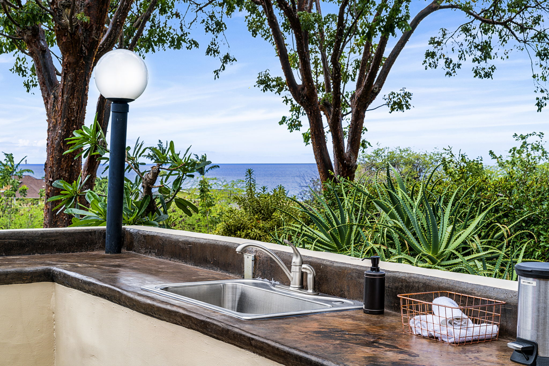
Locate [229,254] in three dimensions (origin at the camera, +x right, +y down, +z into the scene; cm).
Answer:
(-27, 43, 315)

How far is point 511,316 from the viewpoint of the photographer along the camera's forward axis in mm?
1883

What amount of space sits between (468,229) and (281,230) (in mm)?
3336

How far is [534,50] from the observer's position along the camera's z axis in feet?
32.7

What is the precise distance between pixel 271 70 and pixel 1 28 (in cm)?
5238

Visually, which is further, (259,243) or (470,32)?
(470,32)

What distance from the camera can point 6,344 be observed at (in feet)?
9.84

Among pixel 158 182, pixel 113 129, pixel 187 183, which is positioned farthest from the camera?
pixel 187 183

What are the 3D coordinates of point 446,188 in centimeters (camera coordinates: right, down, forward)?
(127, 4, 385)

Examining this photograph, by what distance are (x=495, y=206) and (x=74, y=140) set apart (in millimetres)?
4306

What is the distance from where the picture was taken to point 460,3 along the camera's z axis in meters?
9.80

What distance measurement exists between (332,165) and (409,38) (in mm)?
2894

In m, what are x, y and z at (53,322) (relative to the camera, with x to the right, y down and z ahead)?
(-1.34, 0.85, 3.14)

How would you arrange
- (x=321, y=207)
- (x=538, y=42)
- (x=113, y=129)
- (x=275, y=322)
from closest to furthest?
(x=275, y=322), (x=113, y=129), (x=321, y=207), (x=538, y=42)

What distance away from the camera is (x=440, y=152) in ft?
45.3

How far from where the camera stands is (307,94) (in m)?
8.99

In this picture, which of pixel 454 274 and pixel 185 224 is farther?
pixel 185 224

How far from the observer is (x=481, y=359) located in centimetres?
160

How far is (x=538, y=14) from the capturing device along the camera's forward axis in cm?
990

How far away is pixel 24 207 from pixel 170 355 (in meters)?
10.8

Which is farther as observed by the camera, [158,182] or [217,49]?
[217,49]

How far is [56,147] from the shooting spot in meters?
6.87

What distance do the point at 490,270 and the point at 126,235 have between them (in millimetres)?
2627
